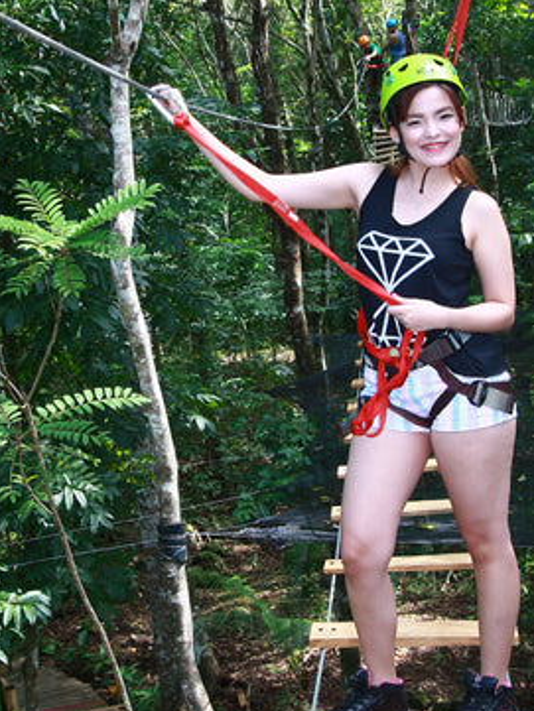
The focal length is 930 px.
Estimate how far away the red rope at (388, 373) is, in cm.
203.7
